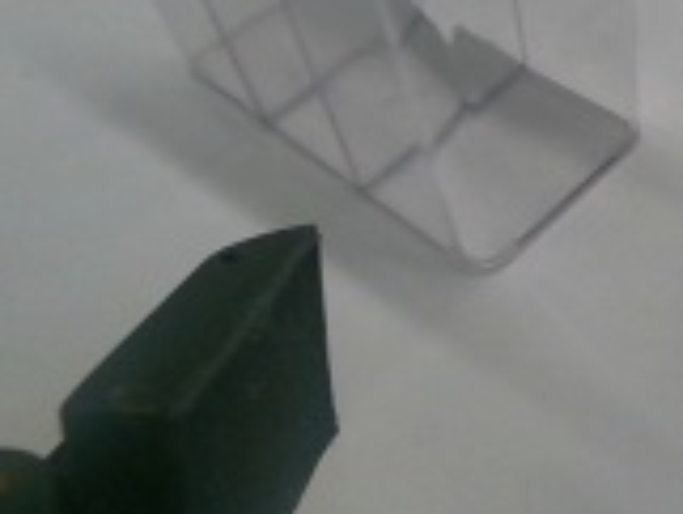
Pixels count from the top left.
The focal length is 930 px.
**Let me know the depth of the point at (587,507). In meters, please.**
0.170 meters

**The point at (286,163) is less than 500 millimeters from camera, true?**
yes

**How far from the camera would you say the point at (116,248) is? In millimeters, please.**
248 millimeters

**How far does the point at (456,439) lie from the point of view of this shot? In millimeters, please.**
187 millimeters

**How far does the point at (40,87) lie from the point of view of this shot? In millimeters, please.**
300 millimeters

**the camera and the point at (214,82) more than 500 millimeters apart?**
no

